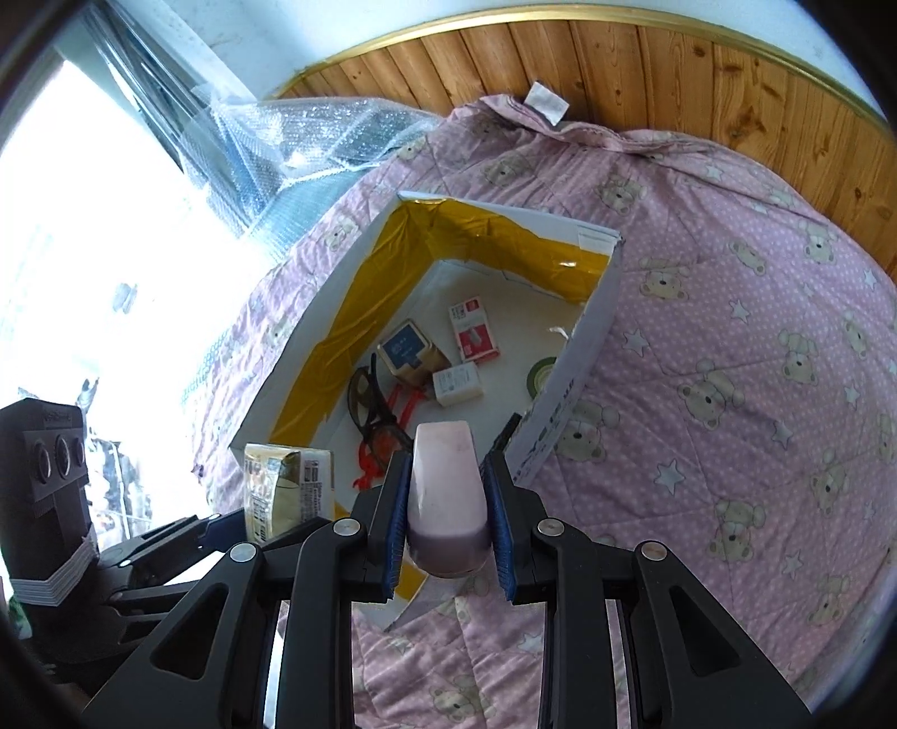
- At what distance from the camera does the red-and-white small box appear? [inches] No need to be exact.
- Approximately 13 in.
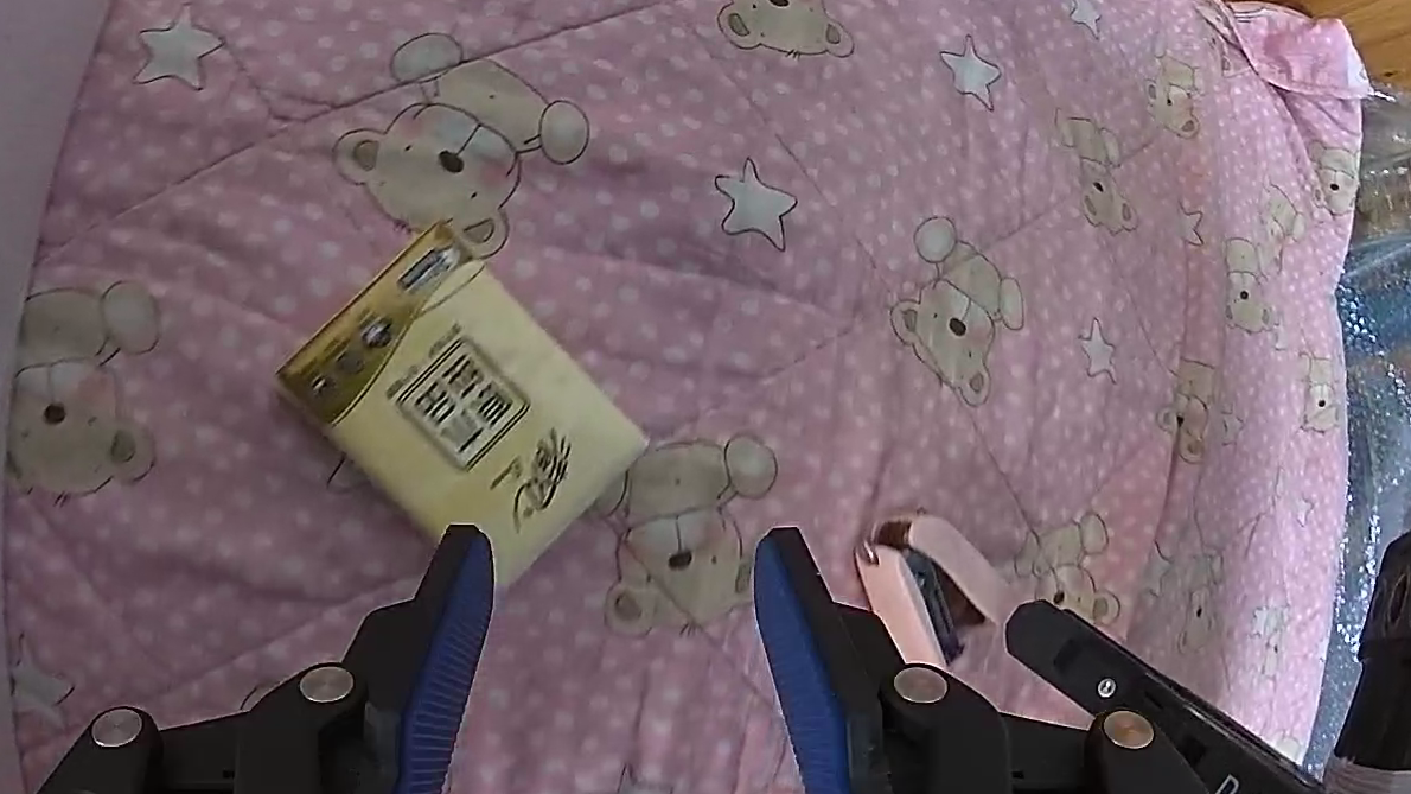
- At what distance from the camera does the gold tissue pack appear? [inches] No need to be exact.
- Approximately 6 in.
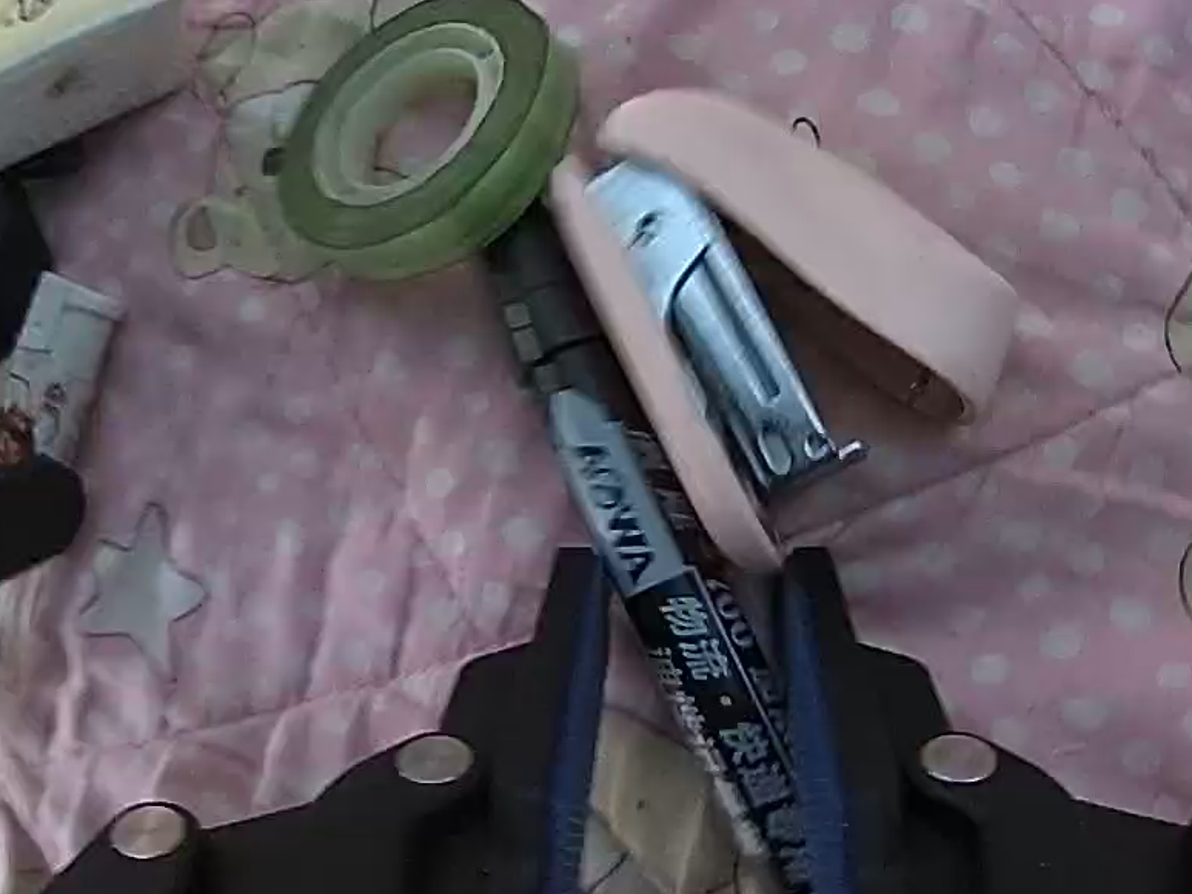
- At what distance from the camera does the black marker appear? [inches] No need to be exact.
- Approximately 5 in.
